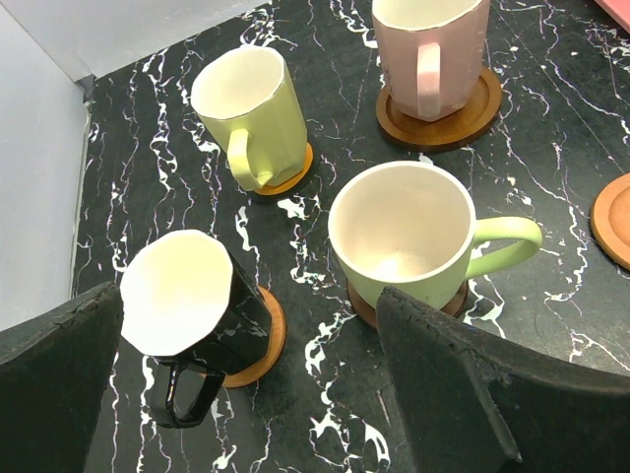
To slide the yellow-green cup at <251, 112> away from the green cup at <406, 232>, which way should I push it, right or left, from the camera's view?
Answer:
left
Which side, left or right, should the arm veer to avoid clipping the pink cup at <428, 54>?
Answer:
left
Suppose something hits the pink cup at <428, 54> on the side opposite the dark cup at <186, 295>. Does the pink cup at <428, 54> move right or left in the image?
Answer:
left
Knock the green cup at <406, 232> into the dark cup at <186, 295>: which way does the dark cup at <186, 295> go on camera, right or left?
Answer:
left
